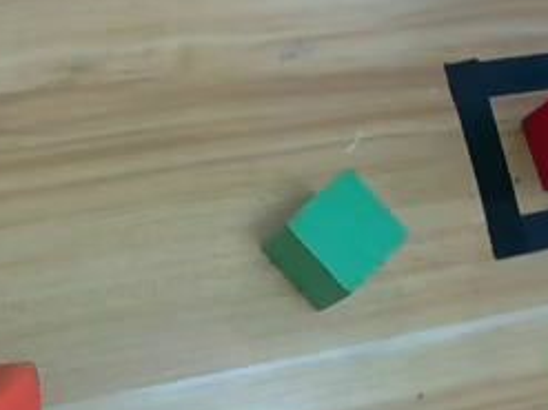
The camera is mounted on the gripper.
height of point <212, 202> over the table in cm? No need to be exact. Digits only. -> 0
